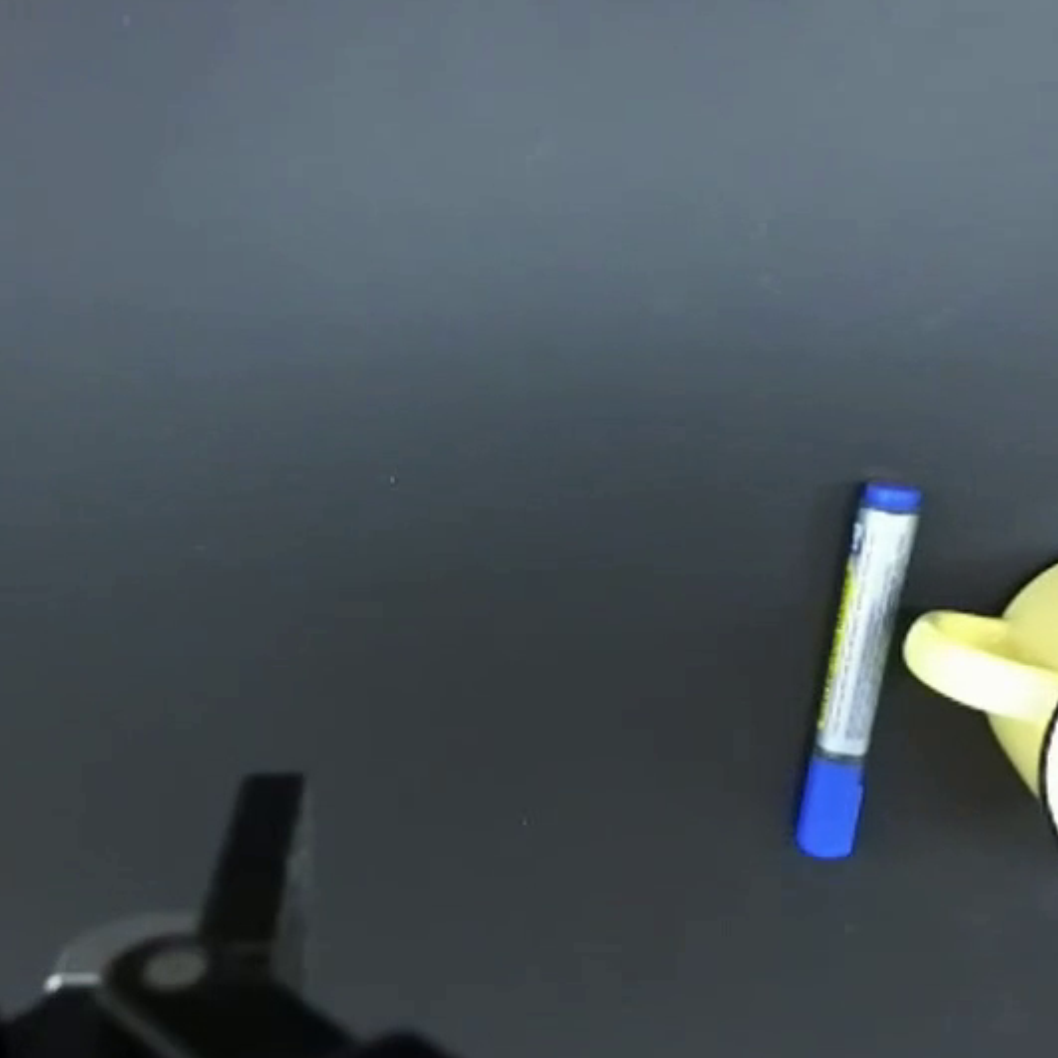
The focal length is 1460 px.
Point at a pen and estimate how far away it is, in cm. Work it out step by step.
Location: (885, 513)
Edge pixels: (820, 855), (892, 485)
Size in the image = sqrt((892 - 820)^2 + (855 - 485)^2) = 377 px
Actual size ≈ 12.9 cm
Distance from the camera = focal length * actual size / size in the image = 1460 * 12.9 / 377 = 50.0 cm
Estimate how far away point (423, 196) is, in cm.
45.8
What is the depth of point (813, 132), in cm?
44.2
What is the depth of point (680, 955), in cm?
53.3
